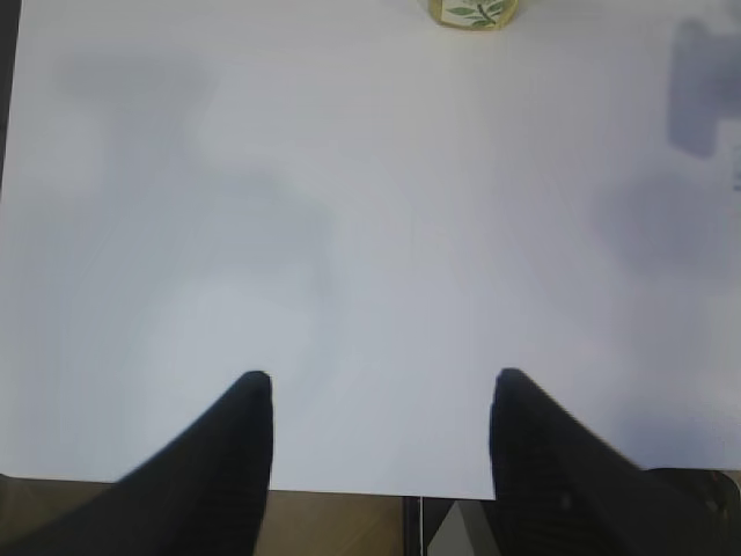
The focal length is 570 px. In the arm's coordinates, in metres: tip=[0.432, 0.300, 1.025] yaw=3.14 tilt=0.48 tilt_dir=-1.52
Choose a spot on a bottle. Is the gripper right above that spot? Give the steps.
Bottle: pixel (498, 16)
Spot straight below the gripper: (384, 350)
Offset right in the image ≈ 0.074 m
Offset up in the image ≈ 0.220 m
Image right, in the arm's axes = (cos(yaw), sin(yaw)) = (cos(3.14), sin(3.14)) = (-1.000, 0.002)
Image up, in the arm's axes = (-sin(yaw), cos(yaw)) = (-0.002, -1.000)
Move = offset right × image right + offset up × image up = 0.074 × (-1.000, 0.002) + 0.220 × (-0.002, -1.000) = (-0.074, -0.220) m
New position = tip + move = (0.432, 0.300) + (-0.074, -0.220) = (0.358, 0.080) m
Distance to move = √((-0.074)² + (-0.220)²) = 0.232 m
Lined up (within 0.02 m)? 0.232 ≥ 0.02, so no
